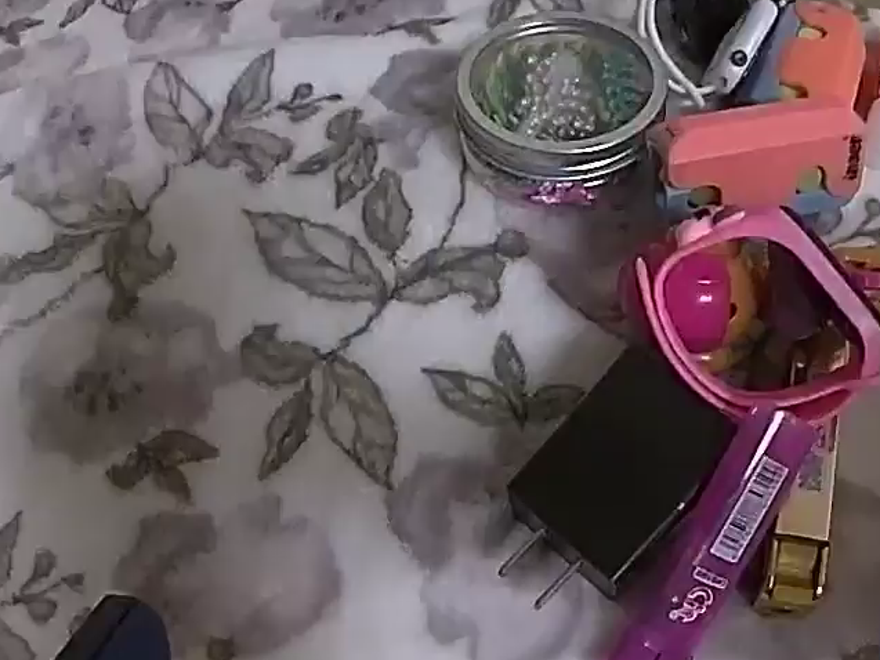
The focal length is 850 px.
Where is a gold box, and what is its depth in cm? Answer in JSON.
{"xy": [801, 559], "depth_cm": 20.5}
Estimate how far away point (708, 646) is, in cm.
21.2
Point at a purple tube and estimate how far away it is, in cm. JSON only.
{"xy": [705, 559], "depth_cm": 19.6}
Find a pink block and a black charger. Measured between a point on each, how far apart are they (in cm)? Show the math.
Pink block: at (767, 142), depth ≈ 24.4 cm
Black charger: at (623, 478), depth ≈ 20.7 cm
Gap in the image plane ≈ 10.7 cm
Depth gap = 24.4 - 20.7 = 3.7 cm
Straight-line distance = √(gap in the image plane² + depth gap²) = √(10.7² + 3.7²) = 11.3 cm
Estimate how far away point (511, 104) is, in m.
0.269
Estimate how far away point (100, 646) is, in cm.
9.1
